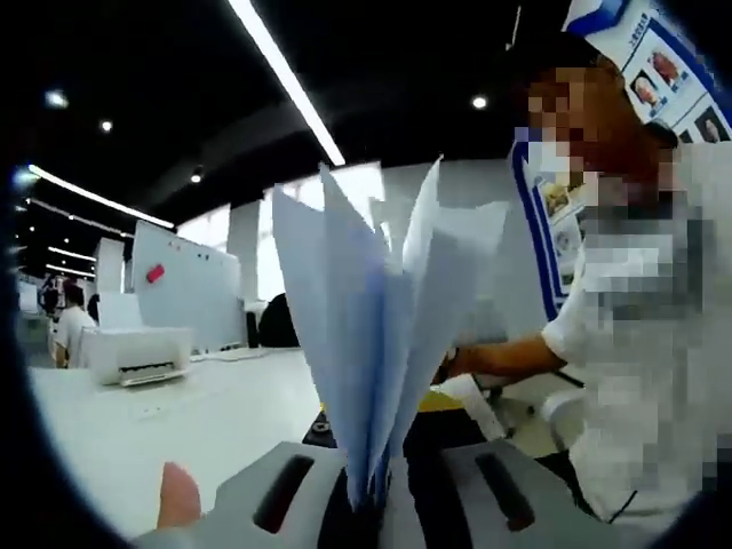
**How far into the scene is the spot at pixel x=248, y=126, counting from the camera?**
1915 mm

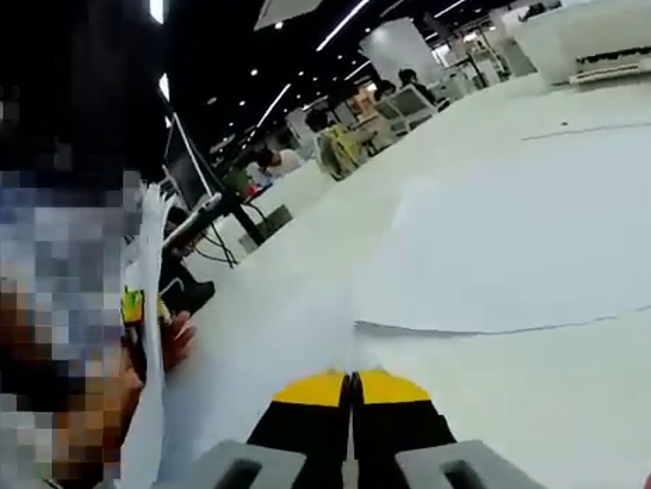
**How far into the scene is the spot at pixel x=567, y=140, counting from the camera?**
211 mm

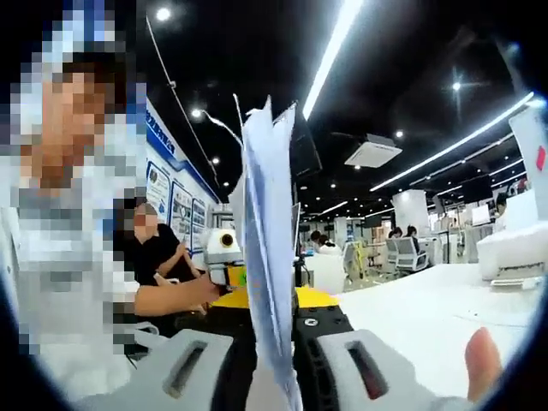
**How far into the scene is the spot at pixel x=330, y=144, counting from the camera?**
3246 mm

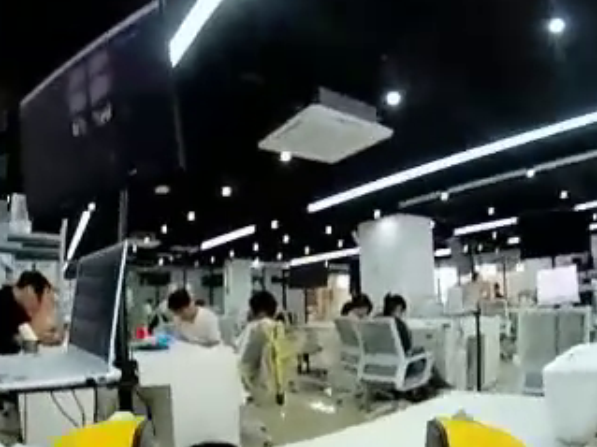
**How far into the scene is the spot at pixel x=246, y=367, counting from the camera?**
2462 mm

